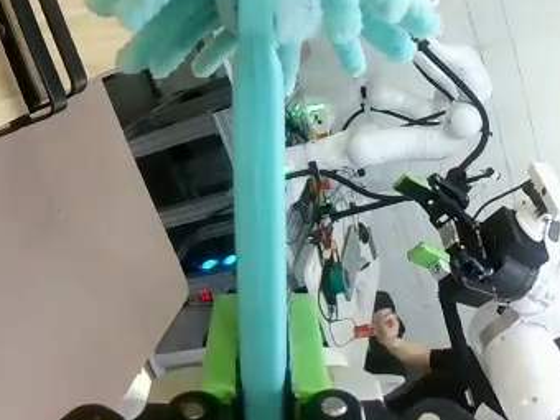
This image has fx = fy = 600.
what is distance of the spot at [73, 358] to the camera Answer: Approximately 768 millimetres.
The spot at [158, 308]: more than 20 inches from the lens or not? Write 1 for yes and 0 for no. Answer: 1
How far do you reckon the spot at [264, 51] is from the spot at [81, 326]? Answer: About 777 millimetres apart.
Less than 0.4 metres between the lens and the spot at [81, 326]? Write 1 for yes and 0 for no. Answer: 0
